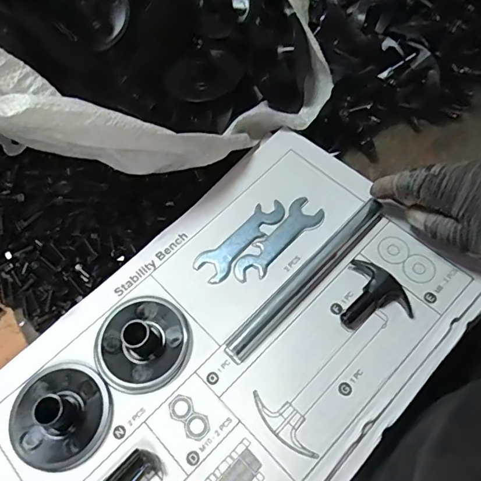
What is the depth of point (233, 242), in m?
0.38
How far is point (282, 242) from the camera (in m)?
0.37
